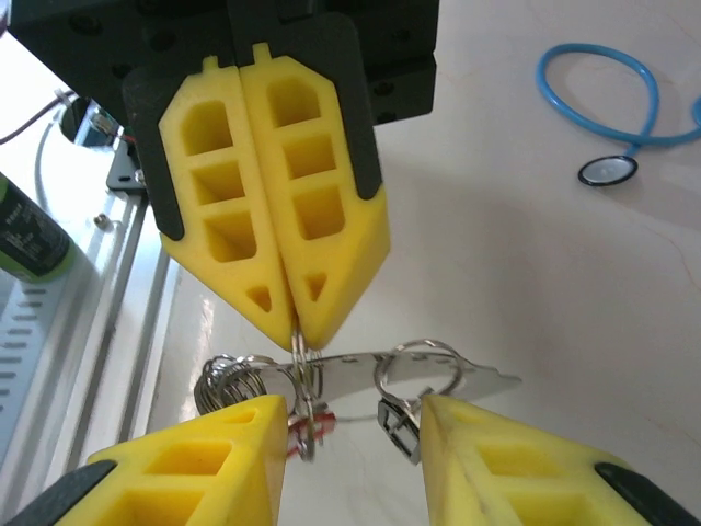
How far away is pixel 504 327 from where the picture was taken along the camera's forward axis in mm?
320

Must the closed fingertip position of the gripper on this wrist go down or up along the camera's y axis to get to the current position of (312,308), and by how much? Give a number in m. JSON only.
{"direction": "up", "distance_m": 0.024}

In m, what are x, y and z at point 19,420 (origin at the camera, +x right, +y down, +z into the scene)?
(-0.222, 0.106, 0.287)

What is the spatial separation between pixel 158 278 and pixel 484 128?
0.326 m

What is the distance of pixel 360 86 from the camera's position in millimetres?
91

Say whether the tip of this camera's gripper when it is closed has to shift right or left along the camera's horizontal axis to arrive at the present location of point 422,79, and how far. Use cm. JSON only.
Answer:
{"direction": "right", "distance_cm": 2.2}

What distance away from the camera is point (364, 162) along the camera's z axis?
91 mm

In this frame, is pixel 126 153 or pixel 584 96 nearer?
pixel 126 153

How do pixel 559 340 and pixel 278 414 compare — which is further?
pixel 559 340

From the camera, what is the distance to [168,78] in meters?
0.095

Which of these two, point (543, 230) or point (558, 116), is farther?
point (558, 116)

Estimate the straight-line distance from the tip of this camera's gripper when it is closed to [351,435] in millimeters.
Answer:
206

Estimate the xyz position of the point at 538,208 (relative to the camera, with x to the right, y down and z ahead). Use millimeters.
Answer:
(164, -47, 371)

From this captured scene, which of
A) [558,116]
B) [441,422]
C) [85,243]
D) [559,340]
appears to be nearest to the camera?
[441,422]

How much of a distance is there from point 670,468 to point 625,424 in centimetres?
3.3

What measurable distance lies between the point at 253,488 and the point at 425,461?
1.48 inches

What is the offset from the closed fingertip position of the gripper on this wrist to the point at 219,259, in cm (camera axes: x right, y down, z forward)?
(-3.0, -3.4, 0.2)

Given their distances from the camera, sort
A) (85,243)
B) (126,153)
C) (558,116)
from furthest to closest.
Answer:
(558,116)
(126,153)
(85,243)

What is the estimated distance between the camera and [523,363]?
0.307 meters

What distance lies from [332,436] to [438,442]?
0.742 feet

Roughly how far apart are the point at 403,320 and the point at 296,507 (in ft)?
0.470

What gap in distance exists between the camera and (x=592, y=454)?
0.066 meters

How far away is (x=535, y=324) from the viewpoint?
0.321 m

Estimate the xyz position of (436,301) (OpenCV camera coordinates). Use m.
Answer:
(0.067, 0.030, 0.330)

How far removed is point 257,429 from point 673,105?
0.532 m

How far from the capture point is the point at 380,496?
267 mm

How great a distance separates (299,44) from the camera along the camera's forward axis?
9.2cm
